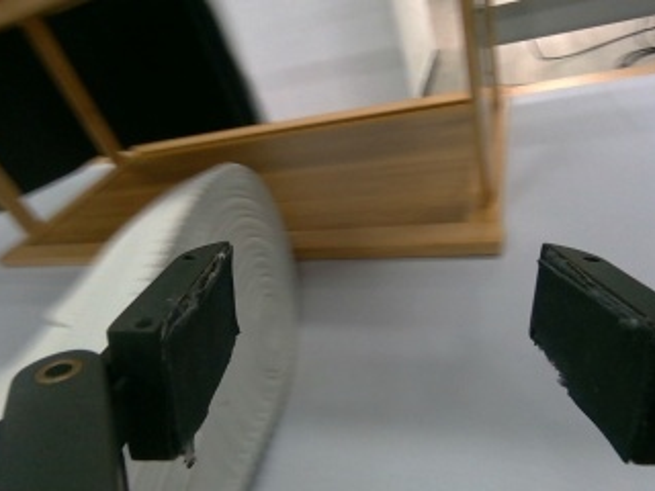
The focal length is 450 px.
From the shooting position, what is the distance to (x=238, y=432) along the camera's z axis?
177 millimetres

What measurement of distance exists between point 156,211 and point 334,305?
0.390ft

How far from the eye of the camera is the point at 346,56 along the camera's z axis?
1.773 metres

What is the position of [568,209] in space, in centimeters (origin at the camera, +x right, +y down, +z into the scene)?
(14.4, -2.2, 26.0)

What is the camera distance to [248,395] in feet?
0.614

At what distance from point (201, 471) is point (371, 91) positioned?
1.867m

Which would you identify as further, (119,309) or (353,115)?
(353,115)

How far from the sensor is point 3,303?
38.5cm

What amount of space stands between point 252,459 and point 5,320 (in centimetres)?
29.1

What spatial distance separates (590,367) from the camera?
0.078 m

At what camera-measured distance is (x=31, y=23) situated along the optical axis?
50.8cm

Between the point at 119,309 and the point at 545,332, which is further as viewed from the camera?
the point at 119,309

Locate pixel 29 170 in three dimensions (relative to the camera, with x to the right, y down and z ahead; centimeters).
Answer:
(-87.5, -22.0, 133.6)

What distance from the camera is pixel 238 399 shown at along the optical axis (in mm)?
179

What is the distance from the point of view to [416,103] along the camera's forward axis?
43.0 cm

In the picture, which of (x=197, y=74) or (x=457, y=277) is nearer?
(x=457, y=277)

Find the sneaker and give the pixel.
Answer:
[242, 307]
